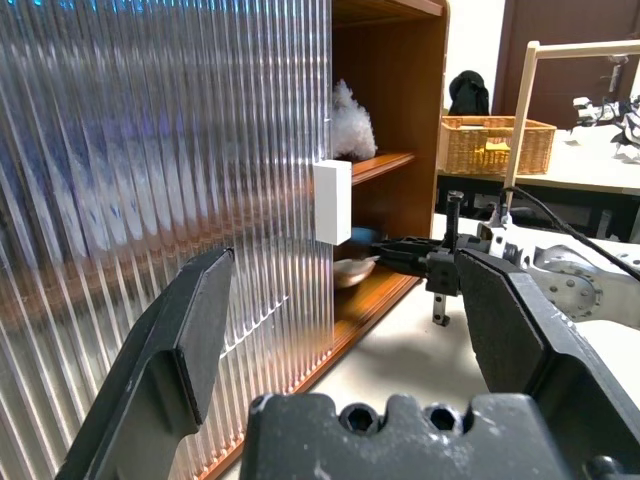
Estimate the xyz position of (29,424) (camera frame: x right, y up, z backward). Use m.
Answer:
(-0.119, -0.074, -0.160)

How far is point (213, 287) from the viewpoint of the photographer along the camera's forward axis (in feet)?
0.302

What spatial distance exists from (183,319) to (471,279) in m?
0.070

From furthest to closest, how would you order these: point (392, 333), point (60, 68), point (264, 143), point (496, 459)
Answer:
point (392, 333), point (264, 143), point (60, 68), point (496, 459)

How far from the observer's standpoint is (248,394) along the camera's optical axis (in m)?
0.273

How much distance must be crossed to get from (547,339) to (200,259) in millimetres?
77

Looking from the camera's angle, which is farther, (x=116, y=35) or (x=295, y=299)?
(x=295, y=299)

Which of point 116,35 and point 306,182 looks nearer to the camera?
point 116,35

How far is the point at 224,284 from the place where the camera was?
102mm

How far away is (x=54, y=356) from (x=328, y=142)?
213 millimetres

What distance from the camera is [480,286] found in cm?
9.5

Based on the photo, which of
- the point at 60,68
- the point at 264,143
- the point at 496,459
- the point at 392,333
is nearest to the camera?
the point at 496,459

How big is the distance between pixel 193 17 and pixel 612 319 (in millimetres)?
353

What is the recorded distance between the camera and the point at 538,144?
42.51 inches

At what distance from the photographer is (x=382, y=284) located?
472 millimetres

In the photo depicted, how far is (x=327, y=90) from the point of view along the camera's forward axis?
0.925 ft

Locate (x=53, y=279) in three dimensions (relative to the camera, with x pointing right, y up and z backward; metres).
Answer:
(-0.105, -0.015, -0.154)

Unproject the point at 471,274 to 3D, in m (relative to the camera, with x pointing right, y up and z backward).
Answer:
(0.039, -0.008, -0.101)

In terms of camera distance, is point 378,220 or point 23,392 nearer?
point 23,392

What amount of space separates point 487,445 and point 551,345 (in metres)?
0.024

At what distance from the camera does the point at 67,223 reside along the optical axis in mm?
155

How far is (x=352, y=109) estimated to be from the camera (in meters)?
0.425

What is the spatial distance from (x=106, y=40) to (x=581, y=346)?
18.2cm
